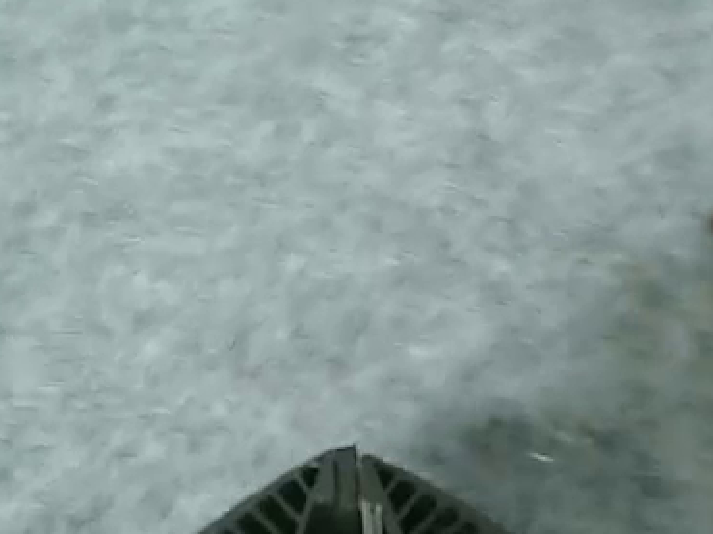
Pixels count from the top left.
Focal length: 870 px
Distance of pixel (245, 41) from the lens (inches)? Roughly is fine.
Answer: 10
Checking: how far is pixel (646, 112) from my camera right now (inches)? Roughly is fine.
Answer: 9
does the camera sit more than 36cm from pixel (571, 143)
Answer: No
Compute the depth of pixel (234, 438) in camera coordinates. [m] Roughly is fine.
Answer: 0.20
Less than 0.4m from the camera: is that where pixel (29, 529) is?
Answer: Yes
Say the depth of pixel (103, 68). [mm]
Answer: 261
